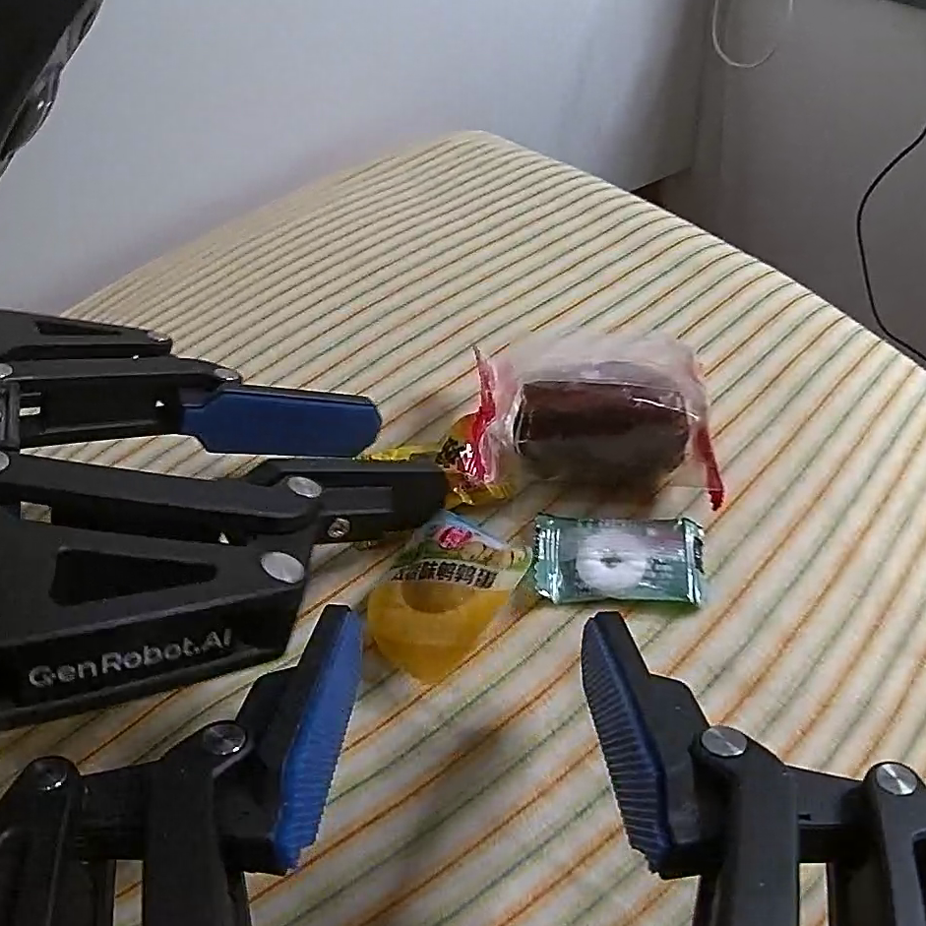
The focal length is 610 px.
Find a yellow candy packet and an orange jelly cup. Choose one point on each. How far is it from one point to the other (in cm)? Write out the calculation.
Yellow candy packet: at (462, 463), depth ≈ 15.7 cm
Orange jelly cup: at (437, 612), depth ≈ 14.1 cm
Difference in the image plane ≈ 3.6 cm
Depth difference = 15.7 - 14.1 = 1.6 cm
Straight-line distance = √(difference in the image plane² + depth difference²) = √(3.6² + 1.6²) = 3.9 cm
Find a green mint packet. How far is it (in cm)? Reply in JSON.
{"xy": [618, 559], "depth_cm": 15.3}
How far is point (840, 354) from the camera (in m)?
0.20
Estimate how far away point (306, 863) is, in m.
0.11
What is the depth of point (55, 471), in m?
0.09
